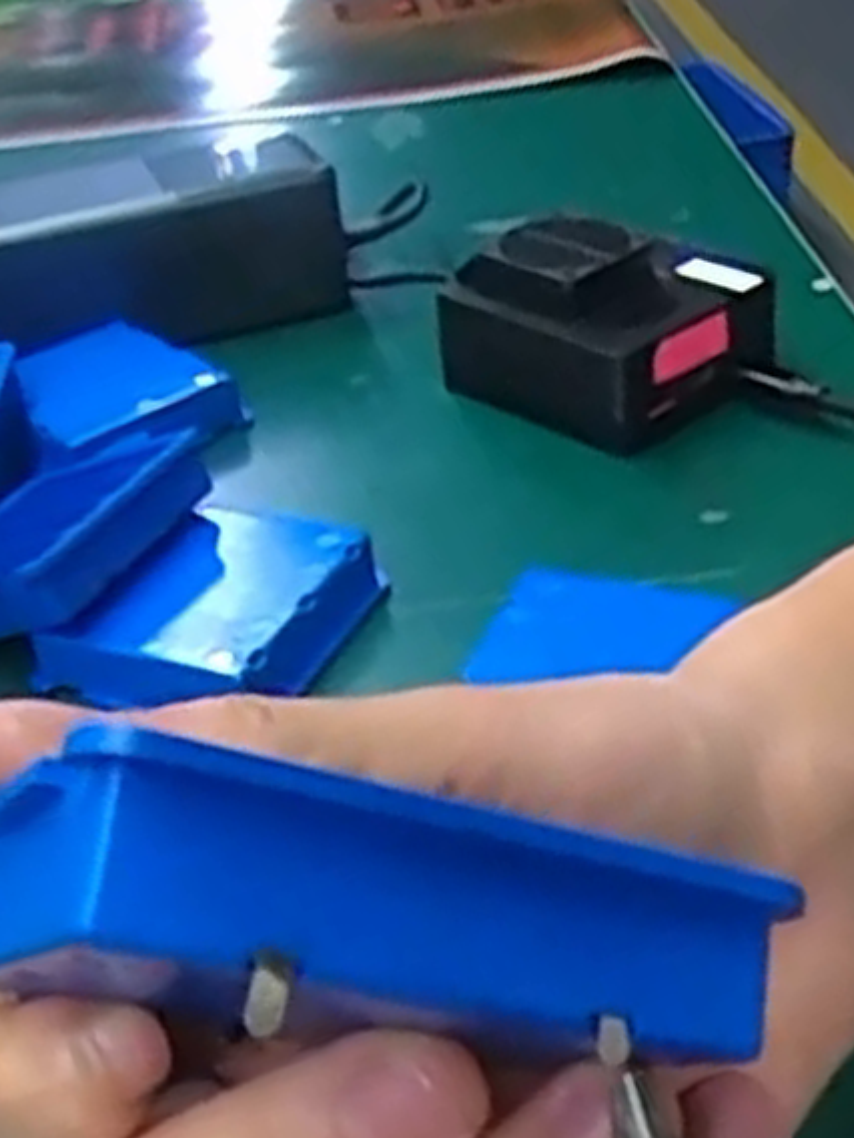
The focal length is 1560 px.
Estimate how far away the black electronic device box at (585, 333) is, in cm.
47.4
